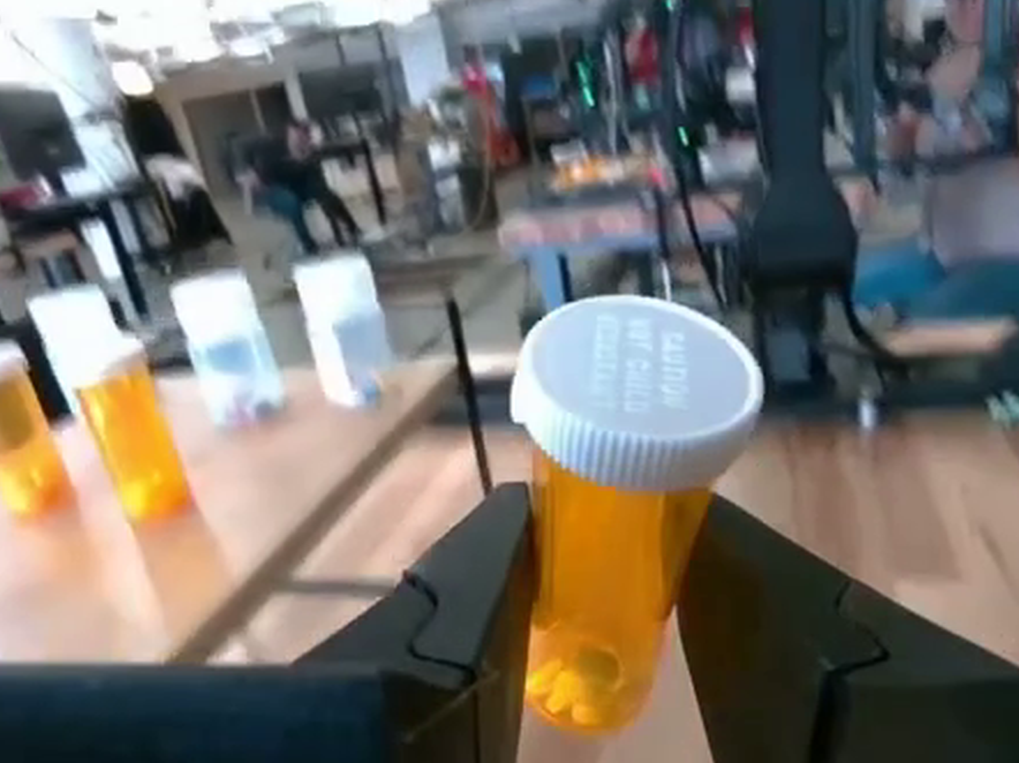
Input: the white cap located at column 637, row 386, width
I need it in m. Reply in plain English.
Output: The real width of the white cap located at column 637, row 386 is roughly 0.026 m.
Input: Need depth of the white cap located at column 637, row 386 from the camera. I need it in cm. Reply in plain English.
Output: The distance between the lens and the white cap located at column 637, row 386 is 8.0 cm.
